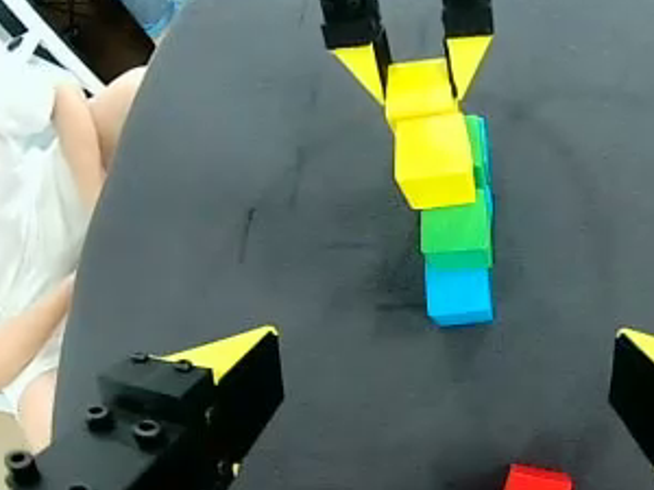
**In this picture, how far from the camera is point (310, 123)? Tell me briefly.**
13.0 in or so.

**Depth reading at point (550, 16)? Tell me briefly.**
About 11.1 in from the camera.

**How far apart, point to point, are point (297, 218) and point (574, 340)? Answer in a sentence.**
The distance is about 7.3 in.

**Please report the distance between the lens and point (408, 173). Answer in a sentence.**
It's about 7.2 in away.

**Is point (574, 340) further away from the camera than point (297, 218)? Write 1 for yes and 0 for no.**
0

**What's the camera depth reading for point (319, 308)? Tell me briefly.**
About 10.9 in from the camera.

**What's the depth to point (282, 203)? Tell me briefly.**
12.3 in from the camera.

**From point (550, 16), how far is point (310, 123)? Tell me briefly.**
Estimated: 7.9 in.

